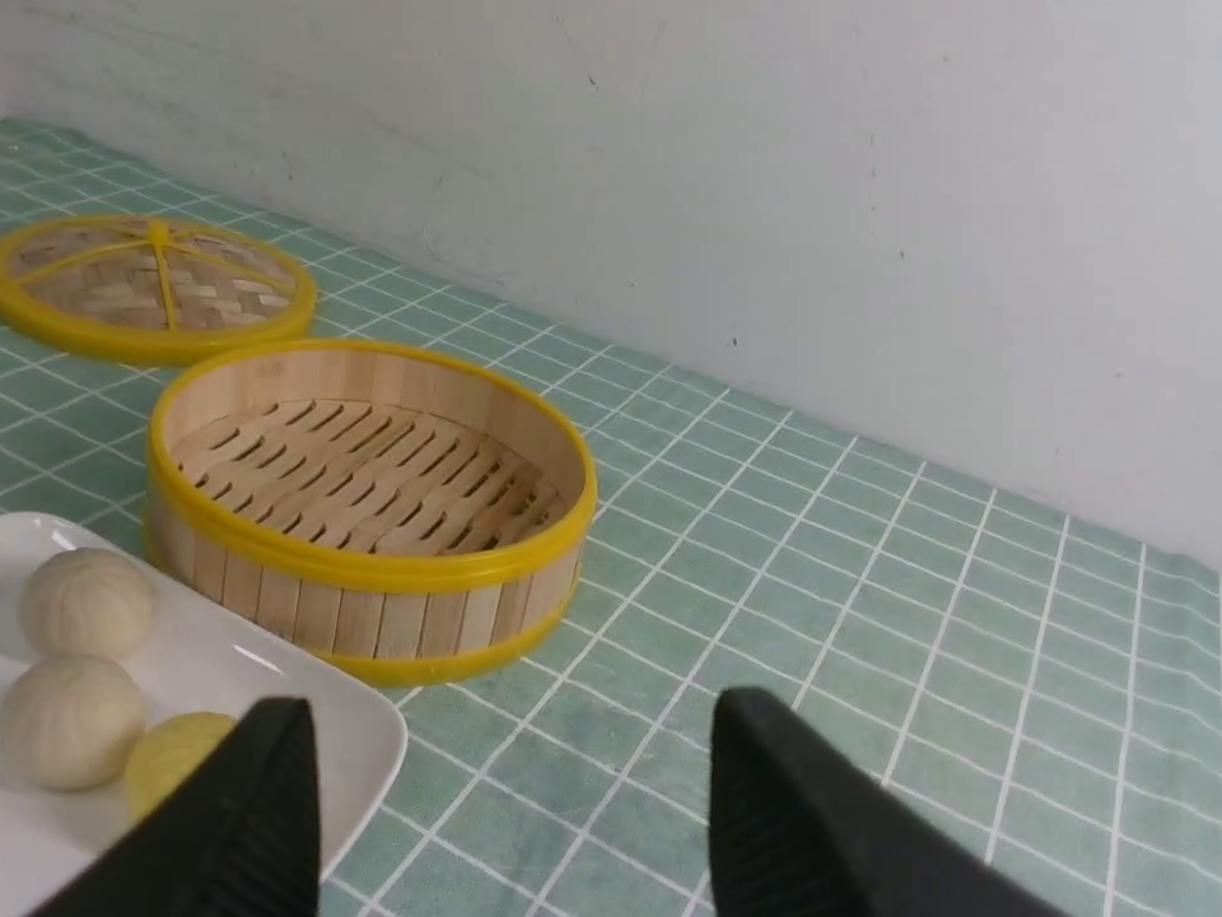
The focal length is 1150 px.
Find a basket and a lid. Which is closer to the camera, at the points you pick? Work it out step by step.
Basket: at (372, 479), depth ≈ 61.9 cm
Lid: at (152, 291), depth ≈ 78.2 cm
Depths: 61.9 < 78.2
Closer to the camera: basket
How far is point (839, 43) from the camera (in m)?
0.73
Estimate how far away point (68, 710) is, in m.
0.42
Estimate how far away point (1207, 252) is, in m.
0.68
